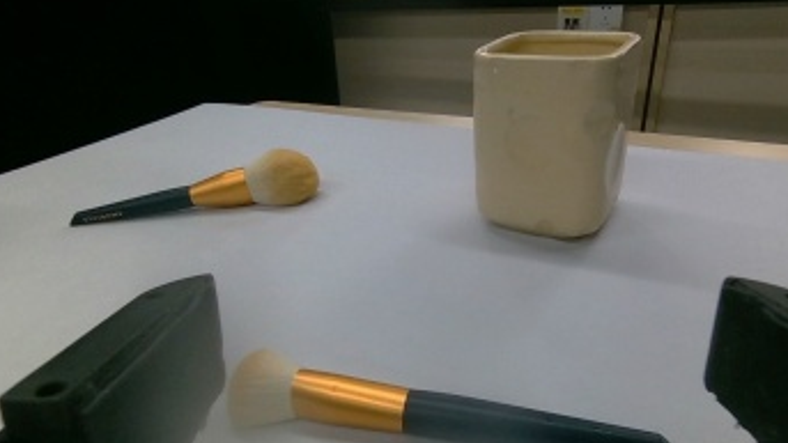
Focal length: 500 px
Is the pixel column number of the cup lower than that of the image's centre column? No.
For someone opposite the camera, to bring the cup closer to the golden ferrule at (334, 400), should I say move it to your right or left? Right.
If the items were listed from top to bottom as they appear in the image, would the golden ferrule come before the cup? No.
